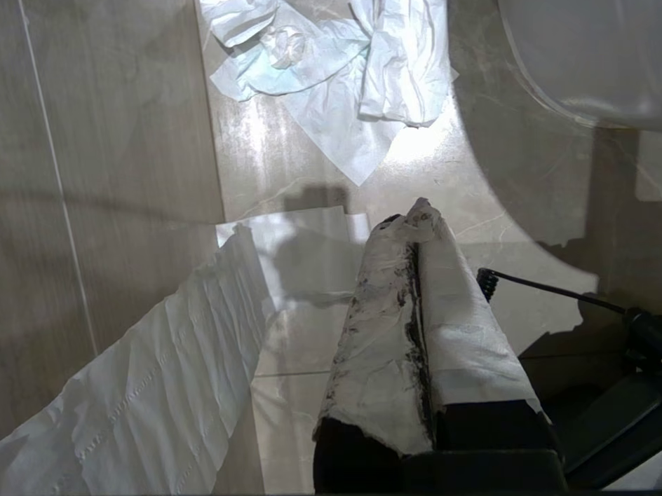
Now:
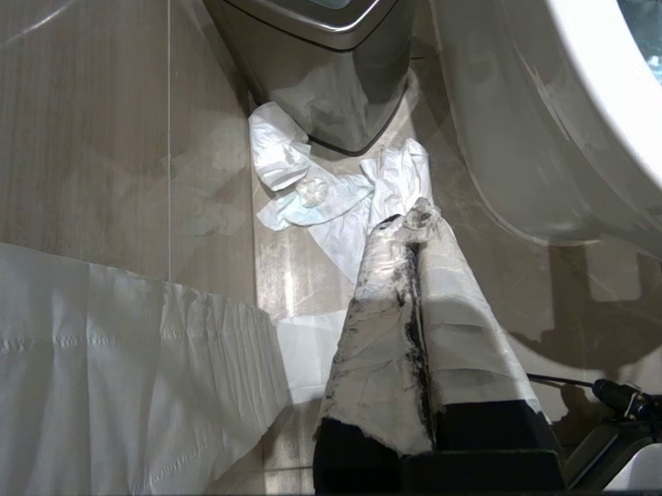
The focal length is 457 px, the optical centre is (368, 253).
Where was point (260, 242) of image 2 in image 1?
[219, 117]
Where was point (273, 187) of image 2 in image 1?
[228, 41]
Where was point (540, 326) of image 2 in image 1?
[567, 230]
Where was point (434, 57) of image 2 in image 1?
out of view
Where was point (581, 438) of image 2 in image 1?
[592, 347]
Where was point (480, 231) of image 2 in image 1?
[508, 105]
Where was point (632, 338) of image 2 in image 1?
out of view
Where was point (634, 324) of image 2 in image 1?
out of view
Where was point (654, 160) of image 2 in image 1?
out of view
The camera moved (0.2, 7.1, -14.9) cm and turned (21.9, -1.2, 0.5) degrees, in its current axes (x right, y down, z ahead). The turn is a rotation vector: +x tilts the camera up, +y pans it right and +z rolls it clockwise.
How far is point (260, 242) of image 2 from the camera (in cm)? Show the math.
In image 1: (219, 117)
Lens distortion: small
Without the rotation = (219, 117) rotated by (-21.9, 1.2, -0.5) degrees = (234, 297)
Parallax in y = 297 − 242 = 55 px
Pixels from centre = 297 − 253 = 44 px
Depth = (focal length × move down − pixels from centre × move ahead) / parallax = (457 × 7.1 − 44 × (-14.9)) / 55 = (3244.7 − (-655.6)) / 55 = 3900.3 / 55 = 70.9 cm
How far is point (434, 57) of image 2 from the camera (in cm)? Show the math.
In image 1: out of view, so can't triangulate
Estimated depth ≈ 75.8 cm
